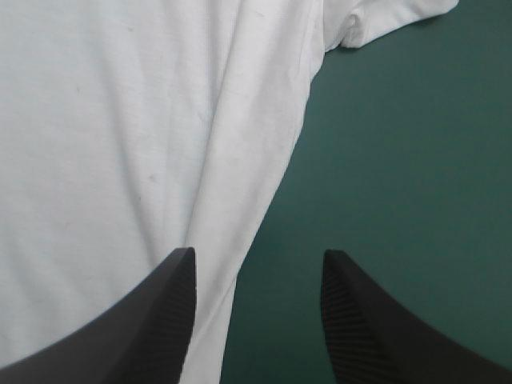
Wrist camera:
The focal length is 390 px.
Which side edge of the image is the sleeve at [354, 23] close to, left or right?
right
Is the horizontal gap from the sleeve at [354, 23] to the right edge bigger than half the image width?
no
